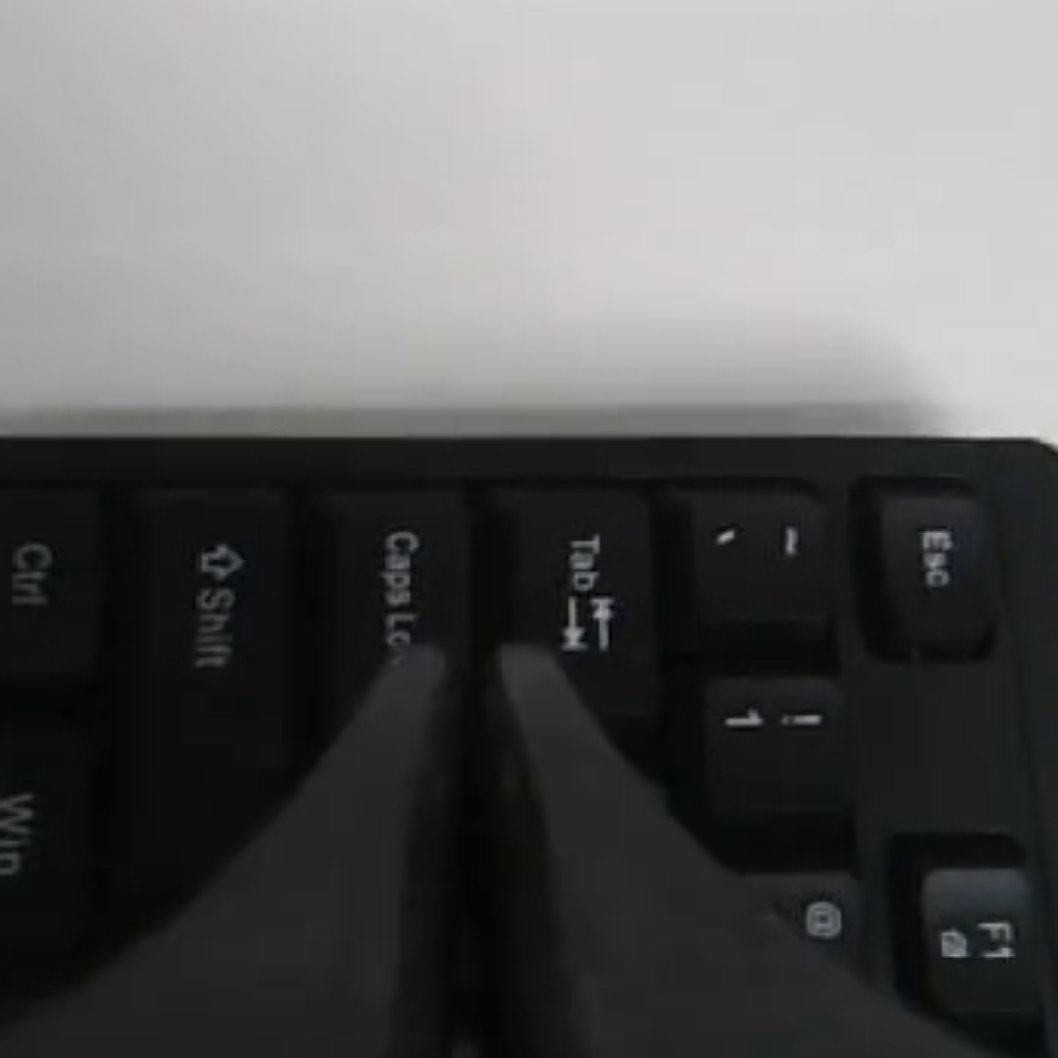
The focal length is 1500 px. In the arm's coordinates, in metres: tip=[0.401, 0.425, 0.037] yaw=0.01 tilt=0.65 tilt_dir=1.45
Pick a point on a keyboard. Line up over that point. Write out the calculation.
Keyboard: at (62, 665)
Spot straight below the gripper: (412, 840)
Error right in the image ~ -0.036 m
Error up in the image ~ 0.016 m
Image right, in the arm's axes = (cos(yaw), sin(yaw)) = (cos(0.01), sin(0.01)) = (1.000, 0.010)
Image up, in the arm's axes = (-sin(yaw), cos(yaw)) = (-0.010, 1.000)
Move = error right * image right + error up * image up = -0.036 * (1.000, 0.010) + 0.016 * (-0.010, 1.000) = (-0.036, 0.016) m
New position = tip + move = (0.401, 0.425) + (-0.036, 0.016) = (0.365, 0.441) m
Distance to move = sqrt((-0.036)**2 + 0.016**2) = 0.039 m
Lined up already (within 0.02 m)? 0.039 >= 0.02, so no
